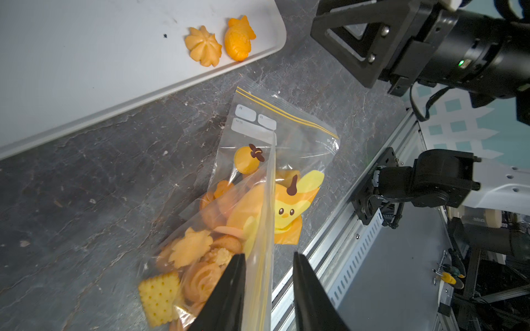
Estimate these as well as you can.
> Where should a robot be, right or left of the white tray at pixel column 89, row 59, to pull it away from the side edge of the picture it's nearest? Return JSON.
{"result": "right"}
> If you ran np.flipud on the photo, which side would the ziploc bag at pixel column 181, row 272 appear on, right or left? Return JSON.
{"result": "left"}
> Measured horizontally, which side edge of the photo is a longer distance from the ziploc bag at pixel column 181, row 272: left or right? Return JSON.
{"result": "right"}
